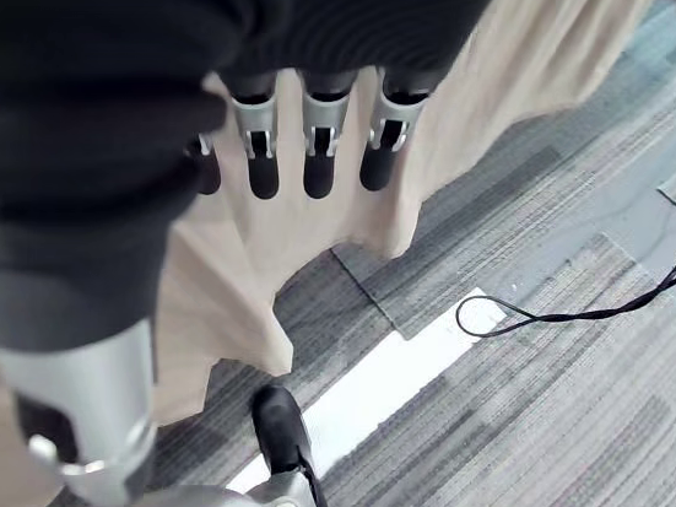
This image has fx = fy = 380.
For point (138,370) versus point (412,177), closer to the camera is point (138,370).
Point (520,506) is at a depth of 22 inches.
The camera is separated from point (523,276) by 26 inches.
